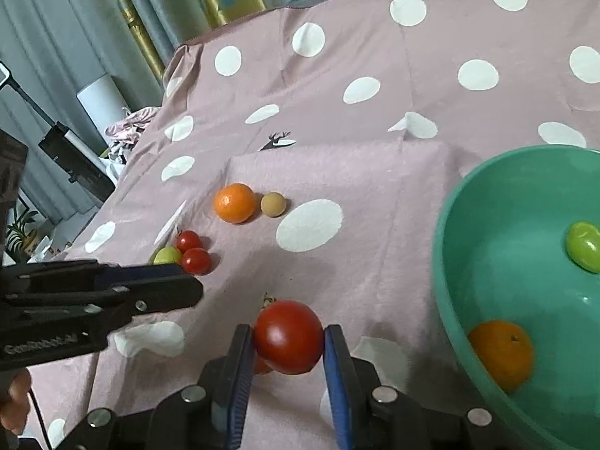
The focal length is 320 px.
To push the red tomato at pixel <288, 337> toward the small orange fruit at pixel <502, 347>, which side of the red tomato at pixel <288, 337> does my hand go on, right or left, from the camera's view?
left
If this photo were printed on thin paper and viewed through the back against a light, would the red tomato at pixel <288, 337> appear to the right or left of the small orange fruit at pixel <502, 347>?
right
